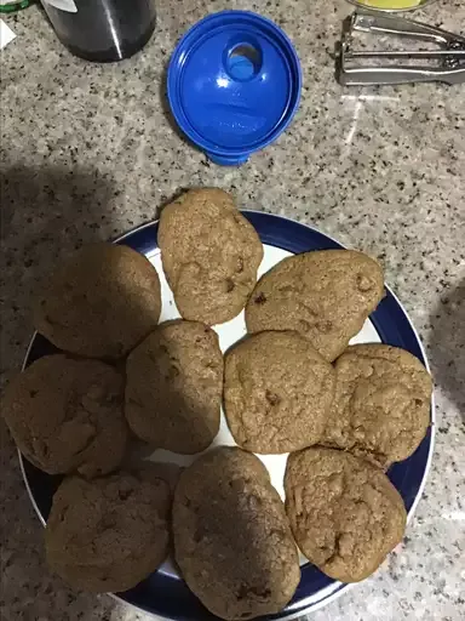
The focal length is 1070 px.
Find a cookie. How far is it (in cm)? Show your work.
Pixel: (317, 297)
Endpoints: (246, 312), (383, 284)
Size in the image = √((383 − 246)² + (312 − 284)²) = 140 px
Real size ≈ 8.3 cm
Distance from the camera = focal length × real size / size in the image = 1070 × 8.3 / 140 = 63.4 cm
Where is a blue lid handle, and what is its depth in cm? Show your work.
Pixel: (228, 159)
Endpoints: (207, 157), (247, 160)
Size in the image = √((247 − 207)² + (160 − 157)²) = 40 px
Real size ≈ 2.6 cm
Distance from the camera = focal length × real size / size in the image = 1070 × 2.6 / 40 = 69.5 cm
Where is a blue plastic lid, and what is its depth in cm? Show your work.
Pixel: (234, 84)
Endpoints: (223, 164), (244, 11)
Size in the image = √((244 − 223)² + (164 − 11)²) = 154 px
Real size ≈ 9.9 cm
Distance from the camera = focal length × real size / size in the image = 1070 × 9.9 / 154 = 68.8 cm
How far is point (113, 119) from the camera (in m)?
0.718
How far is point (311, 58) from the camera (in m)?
0.718
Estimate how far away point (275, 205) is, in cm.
69.8
